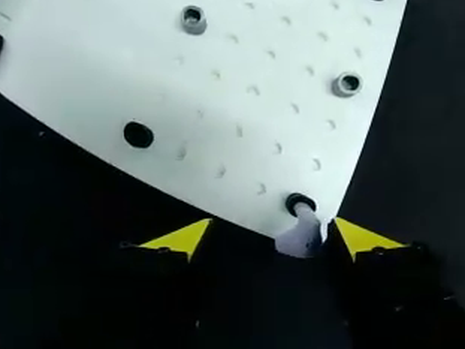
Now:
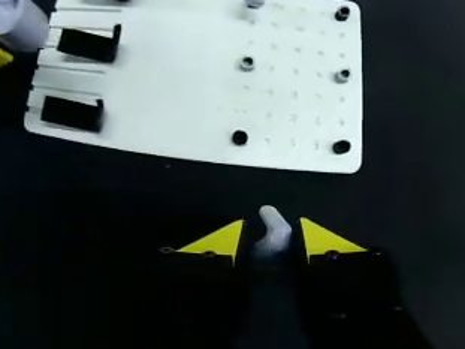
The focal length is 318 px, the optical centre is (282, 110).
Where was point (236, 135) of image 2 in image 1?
[135, 131]
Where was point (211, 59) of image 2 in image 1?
[150, 1]
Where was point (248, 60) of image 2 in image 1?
[198, 16]
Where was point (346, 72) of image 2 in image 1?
[354, 81]
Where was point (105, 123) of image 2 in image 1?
[2, 58]
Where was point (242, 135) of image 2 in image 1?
[145, 134]
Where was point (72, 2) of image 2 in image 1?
out of view
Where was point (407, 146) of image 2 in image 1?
[414, 229]
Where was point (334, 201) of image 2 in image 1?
[261, 281]
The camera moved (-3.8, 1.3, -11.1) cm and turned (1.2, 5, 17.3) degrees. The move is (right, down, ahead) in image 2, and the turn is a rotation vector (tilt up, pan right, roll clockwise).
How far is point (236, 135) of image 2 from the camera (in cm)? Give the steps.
In image 1: (135, 131)
Lens distortion: too large to triangulate
Estimated depth: about 23.7 cm
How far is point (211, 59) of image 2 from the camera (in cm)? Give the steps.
In image 1: (150, 1)
Lens distortion: too large to triangulate
Estimated depth: about 25.4 cm
